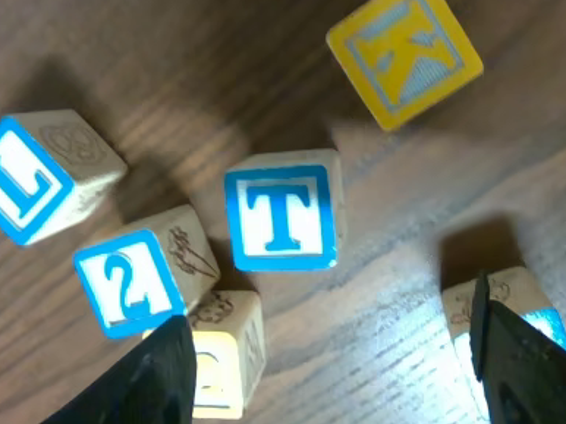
Give your best guess for how wide the yellow cube located at (399, 43) is. Give it in inches. Use a full sentence.
Answer: The real-world width of the yellow cube located at (399, 43) is close to 1.2 inches.
